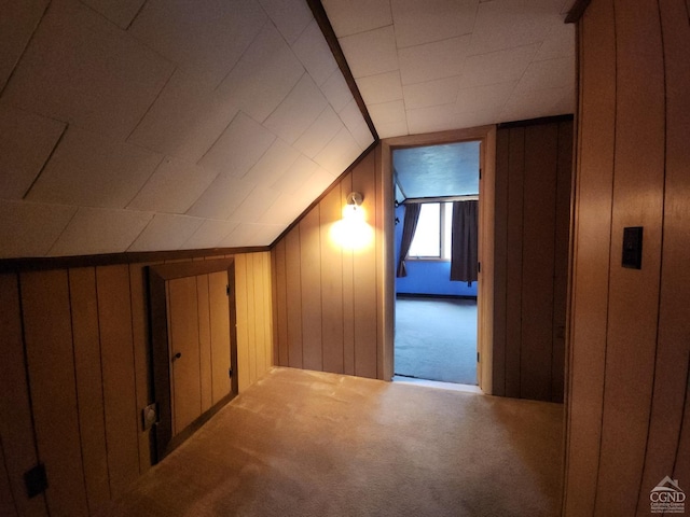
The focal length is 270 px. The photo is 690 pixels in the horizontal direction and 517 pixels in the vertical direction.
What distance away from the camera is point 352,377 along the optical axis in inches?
91.8

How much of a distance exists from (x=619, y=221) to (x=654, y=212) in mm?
150

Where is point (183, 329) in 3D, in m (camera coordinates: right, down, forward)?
(-0.95, 0.42, 1.61)

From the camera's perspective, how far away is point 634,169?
0.73 meters

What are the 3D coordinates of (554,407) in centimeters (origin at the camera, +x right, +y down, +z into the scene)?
(147, 104, 190)

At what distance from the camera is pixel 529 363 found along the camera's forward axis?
2002 mm

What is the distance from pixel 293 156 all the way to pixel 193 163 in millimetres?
594

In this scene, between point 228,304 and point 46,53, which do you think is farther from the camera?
point 228,304

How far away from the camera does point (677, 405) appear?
60 cm

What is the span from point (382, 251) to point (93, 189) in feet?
5.67

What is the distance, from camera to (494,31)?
1090mm

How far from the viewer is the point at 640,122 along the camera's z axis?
704mm

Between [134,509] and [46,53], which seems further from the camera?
[134,509]

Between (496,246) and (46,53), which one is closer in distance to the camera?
(46,53)

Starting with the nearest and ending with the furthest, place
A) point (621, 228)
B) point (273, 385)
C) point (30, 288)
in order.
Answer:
point (621, 228)
point (30, 288)
point (273, 385)

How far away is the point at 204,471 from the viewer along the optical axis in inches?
54.8

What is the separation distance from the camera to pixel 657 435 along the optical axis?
2.14 feet

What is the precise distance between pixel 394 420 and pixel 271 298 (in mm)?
1429

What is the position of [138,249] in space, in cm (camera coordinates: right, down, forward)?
(-102, -5, 135)

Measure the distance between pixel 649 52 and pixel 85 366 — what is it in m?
2.15

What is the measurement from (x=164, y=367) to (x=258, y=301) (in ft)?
3.08

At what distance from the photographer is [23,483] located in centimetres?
98

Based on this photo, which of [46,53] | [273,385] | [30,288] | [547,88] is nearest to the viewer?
[46,53]
